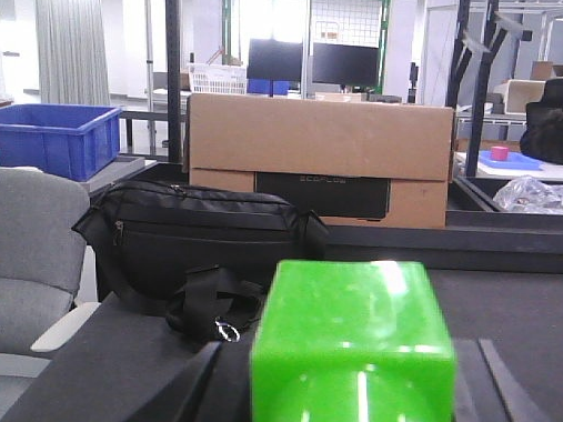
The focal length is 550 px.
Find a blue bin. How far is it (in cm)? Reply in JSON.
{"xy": [52, 140], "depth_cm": 135.9}
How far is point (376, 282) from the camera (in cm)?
9.9
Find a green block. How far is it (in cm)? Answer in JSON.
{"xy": [352, 358], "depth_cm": 8.2}
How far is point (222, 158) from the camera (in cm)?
92.4
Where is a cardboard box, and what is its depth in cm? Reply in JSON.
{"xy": [320, 158], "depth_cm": 93.3}
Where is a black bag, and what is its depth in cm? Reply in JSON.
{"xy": [198, 240], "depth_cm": 78.5}
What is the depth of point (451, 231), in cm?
95.6
